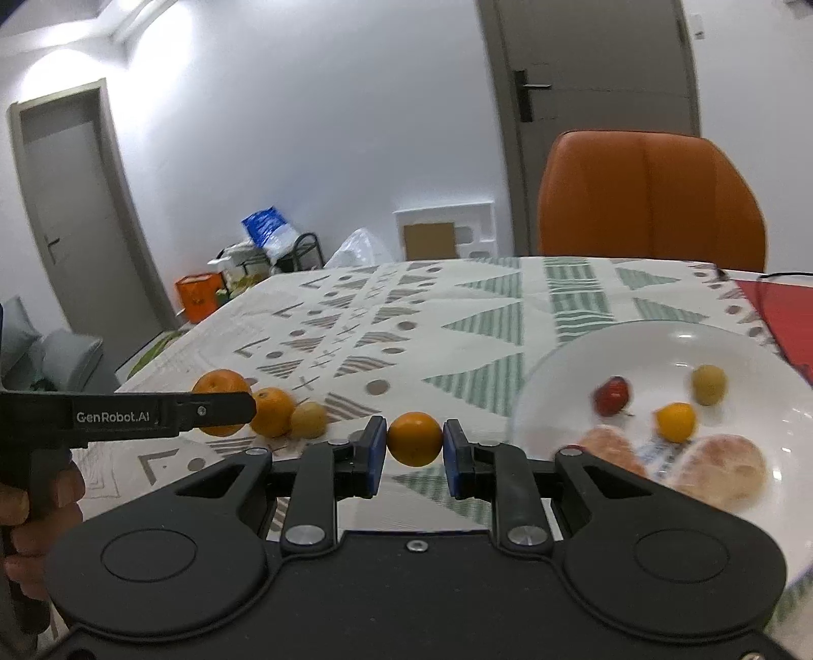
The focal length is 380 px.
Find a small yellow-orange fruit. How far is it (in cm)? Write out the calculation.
Location: (415, 438)
Opposite edges: (414, 411), (414, 467)
Size in the image = 467 − 411 = 56 px
Physical size ≈ 2.0 cm
Depth = focal length × physical size ÷ size in the image = 380 × 2.0 ÷ 56 = 13.6 cm
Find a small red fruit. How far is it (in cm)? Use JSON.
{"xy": [613, 396], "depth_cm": 20.7}
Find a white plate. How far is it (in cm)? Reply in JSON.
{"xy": [646, 350], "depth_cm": 23.3}
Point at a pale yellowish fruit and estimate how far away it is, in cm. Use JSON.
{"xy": [308, 419], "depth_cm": 25.5}
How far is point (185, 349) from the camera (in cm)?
43.1
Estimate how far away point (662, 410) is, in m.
0.192
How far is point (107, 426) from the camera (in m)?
0.112
